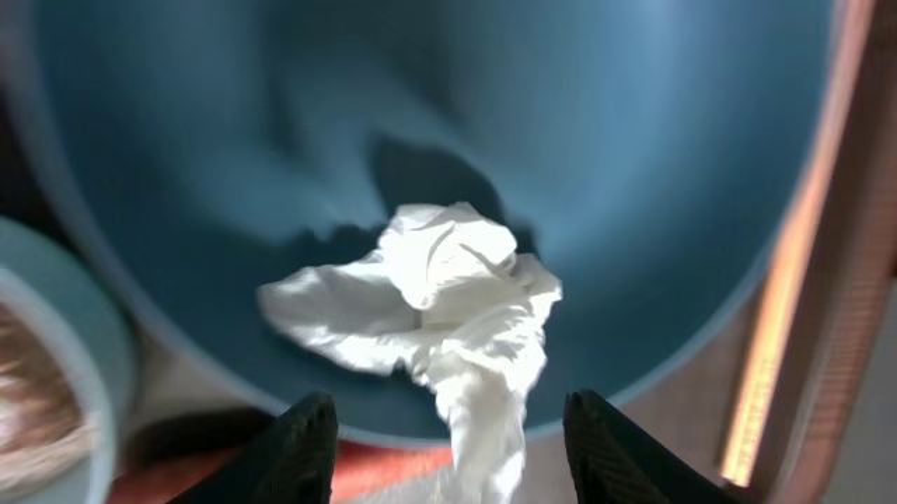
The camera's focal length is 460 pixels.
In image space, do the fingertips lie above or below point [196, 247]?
below
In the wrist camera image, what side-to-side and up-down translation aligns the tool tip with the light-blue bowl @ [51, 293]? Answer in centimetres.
left 9.5, then up 1.6
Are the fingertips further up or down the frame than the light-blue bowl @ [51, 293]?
down
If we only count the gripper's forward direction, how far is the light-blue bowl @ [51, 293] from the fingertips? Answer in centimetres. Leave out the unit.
2.1
